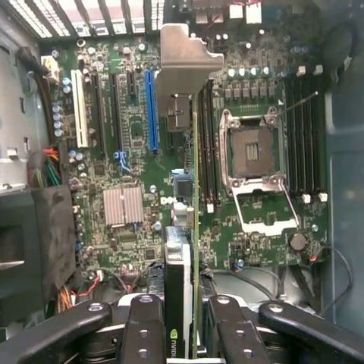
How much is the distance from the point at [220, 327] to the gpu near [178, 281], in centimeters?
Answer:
3.8 cm
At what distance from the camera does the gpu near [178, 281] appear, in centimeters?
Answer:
12.2 cm
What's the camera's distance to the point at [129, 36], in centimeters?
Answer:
34.2 cm
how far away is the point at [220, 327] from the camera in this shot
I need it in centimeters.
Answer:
8.7 cm
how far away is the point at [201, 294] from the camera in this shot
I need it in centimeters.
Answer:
12.3 cm
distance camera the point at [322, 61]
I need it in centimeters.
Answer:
35.9 cm
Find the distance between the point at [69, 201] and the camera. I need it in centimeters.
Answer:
31.6 cm
